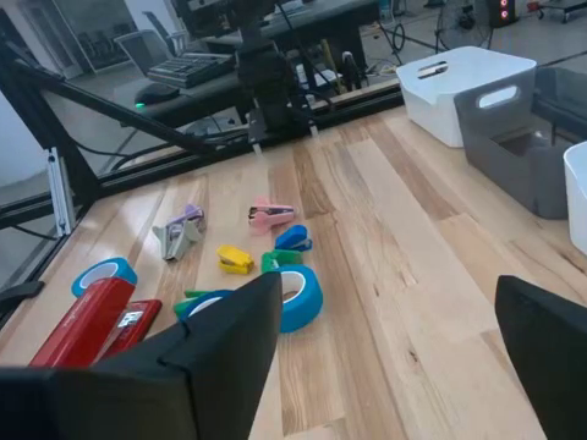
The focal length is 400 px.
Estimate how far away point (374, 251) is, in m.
0.41
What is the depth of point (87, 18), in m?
3.64
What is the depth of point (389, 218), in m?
0.45
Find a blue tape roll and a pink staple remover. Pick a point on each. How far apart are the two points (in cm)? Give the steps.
Blue tape roll: at (114, 267), depth ≈ 44.7 cm
Pink staple remover: at (269, 215), depth ≈ 49.2 cm
Difference in the image plane ≈ 17.7 cm
Depth difference = 49.2 - 44.7 = 4.5 cm
Total distance = √(difference in the image plane² + depth difference²) = √(17.7² + 4.5²) = 18.3 cm
